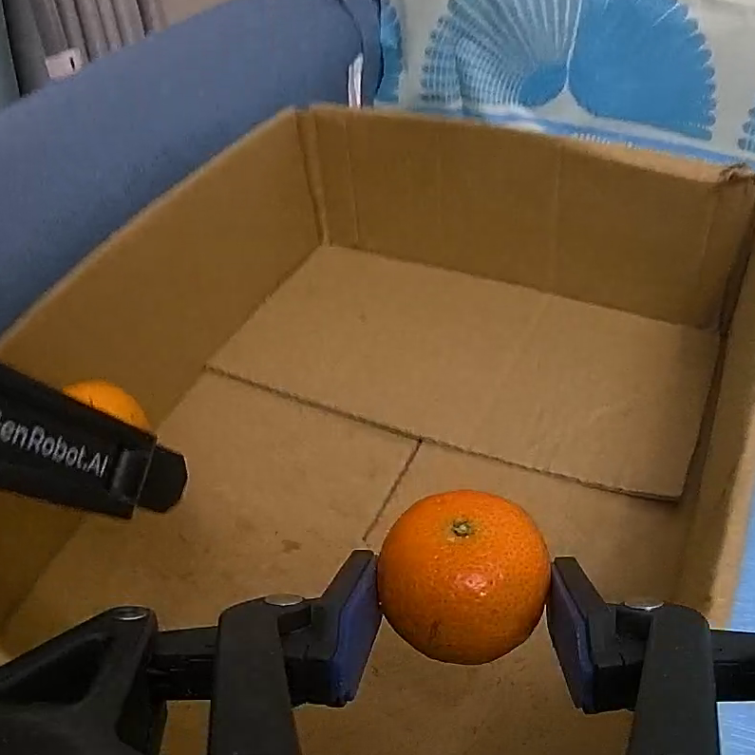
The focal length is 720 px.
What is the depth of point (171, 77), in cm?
43.8
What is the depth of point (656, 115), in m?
0.567
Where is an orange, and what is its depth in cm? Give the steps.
Location: (464, 568)
Opposite edges: (450, 661), (476, 491)
Size in pixels = √((476 - 450)² + (661 - 491)²) = 172 px
Real size ≈ 3.3 cm
Depth = focal length · real size / size in pixels = 720 · 3.3 / 172 = 13.8 cm
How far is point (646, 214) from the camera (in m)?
0.355
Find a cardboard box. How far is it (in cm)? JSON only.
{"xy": [365, 315], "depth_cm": 40.7}
